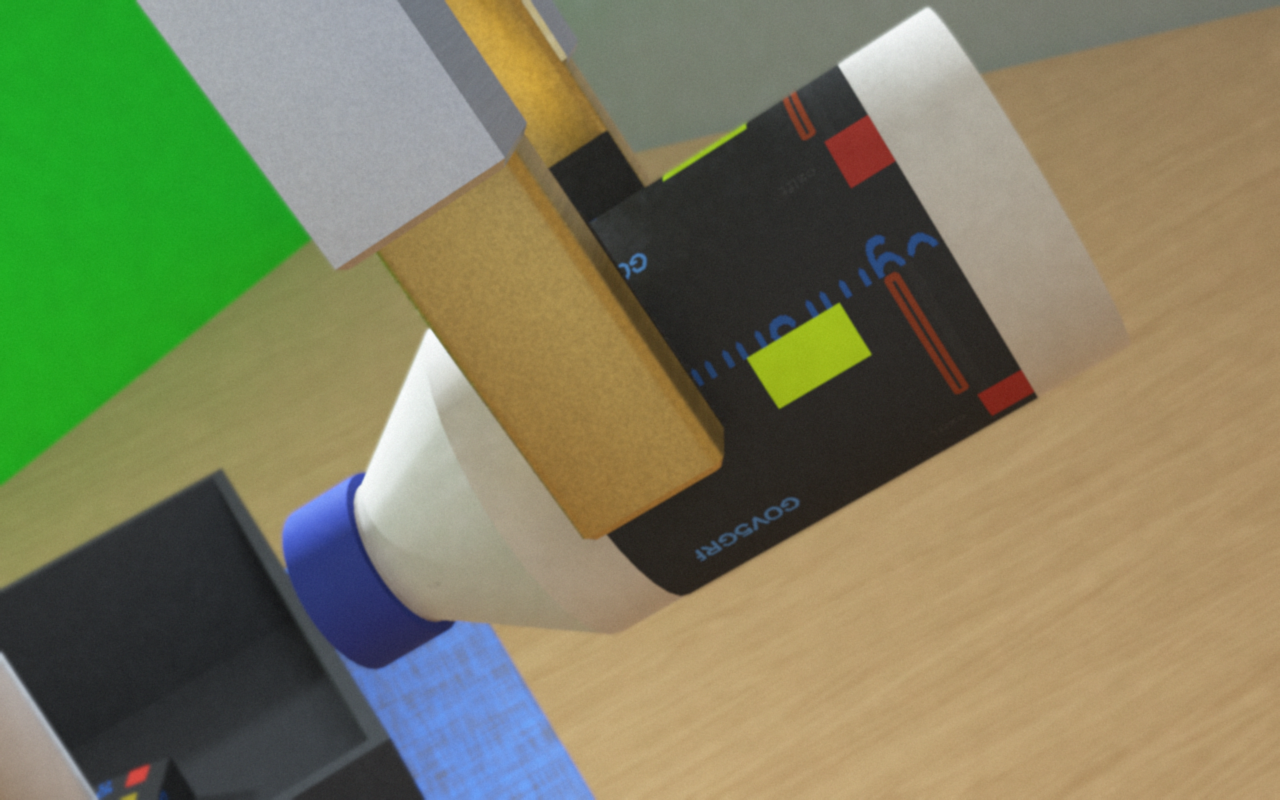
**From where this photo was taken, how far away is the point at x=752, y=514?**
21.8 cm

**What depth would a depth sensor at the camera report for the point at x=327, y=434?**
333.8 cm

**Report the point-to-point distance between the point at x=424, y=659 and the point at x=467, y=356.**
74.8 cm

